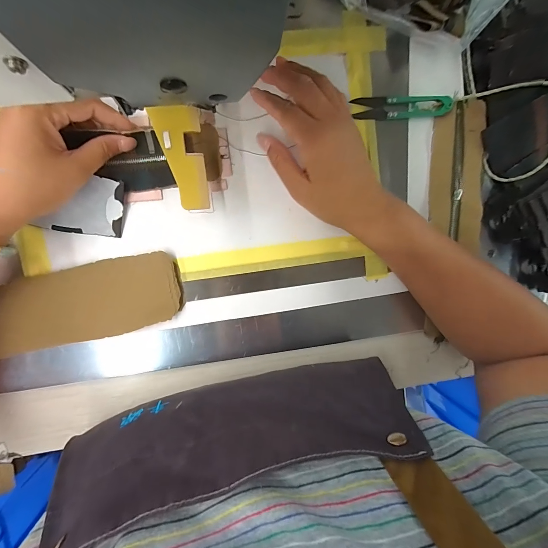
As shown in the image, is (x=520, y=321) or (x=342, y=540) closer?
(x=342, y=540)

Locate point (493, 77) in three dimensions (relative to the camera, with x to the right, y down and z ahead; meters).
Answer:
(0.221, -0.197, 0.293)

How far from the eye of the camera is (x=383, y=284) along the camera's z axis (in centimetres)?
31.5

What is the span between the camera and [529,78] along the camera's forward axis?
0.932ft

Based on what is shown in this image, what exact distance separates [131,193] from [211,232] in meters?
0.08

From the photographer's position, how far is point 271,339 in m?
0.31

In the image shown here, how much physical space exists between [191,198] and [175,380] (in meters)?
0.19

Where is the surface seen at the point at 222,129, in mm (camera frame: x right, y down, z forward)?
(-51, -143, 289)

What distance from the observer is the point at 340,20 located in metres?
0.29

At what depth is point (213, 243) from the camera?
299 mm

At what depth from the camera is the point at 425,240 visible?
26.3 cm

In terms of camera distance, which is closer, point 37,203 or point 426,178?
point 37,203

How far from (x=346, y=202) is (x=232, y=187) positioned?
11.5 cm

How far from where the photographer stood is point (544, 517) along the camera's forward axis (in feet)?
0.51

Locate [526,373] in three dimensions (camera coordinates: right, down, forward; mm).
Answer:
(235, 93, 271)

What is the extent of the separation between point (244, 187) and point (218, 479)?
244 millimetres

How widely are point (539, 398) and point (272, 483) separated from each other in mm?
215

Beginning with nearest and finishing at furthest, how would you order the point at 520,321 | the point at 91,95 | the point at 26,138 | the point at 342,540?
the point at 342,540 < the point at 26,138 < the point at 91,95 < the point at 520,321

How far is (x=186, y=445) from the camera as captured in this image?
0.20m

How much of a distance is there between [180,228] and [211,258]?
4.2 centimetres

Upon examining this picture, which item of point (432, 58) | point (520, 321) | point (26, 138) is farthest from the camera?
point (432, 58)

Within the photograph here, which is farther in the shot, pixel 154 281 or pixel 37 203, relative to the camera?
pixel 154 281

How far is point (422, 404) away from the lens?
23.94 inches
